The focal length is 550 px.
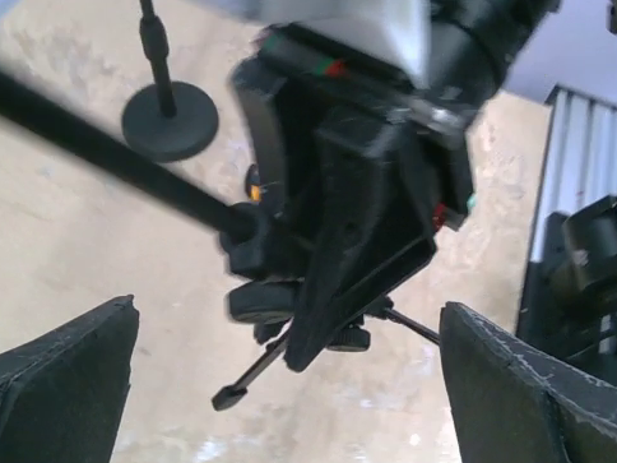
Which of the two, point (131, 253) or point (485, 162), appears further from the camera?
point (485, 162)

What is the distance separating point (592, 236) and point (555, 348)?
13.6 cm

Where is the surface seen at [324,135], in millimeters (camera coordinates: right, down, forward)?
(5, -28, 158)

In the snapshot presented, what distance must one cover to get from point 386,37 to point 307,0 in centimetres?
3.2

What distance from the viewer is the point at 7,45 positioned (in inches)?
26.54

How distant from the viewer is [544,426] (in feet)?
0.267

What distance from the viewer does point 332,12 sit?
0.137m

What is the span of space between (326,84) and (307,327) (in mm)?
96

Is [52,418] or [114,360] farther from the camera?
[114,360]

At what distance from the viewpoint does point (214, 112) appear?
634mm

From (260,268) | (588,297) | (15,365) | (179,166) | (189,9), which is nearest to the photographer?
(15,365)

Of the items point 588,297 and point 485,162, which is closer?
point 588,297

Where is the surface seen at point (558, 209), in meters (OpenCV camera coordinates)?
(0.291, -0.025, 0.628)

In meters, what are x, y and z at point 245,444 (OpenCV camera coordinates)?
(-0.055, 0.186, 0.482)

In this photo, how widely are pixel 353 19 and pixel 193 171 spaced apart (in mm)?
482

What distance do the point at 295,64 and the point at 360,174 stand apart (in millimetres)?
40

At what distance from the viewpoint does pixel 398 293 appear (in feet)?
1.849

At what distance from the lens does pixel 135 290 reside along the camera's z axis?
0.540 m

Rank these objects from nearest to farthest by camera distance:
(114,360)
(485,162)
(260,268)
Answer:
(114,360), (260,268), (485,162)

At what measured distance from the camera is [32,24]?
0.695 m

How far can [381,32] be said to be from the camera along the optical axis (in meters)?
0.147

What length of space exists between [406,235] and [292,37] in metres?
0.086

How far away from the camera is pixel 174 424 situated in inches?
19.08
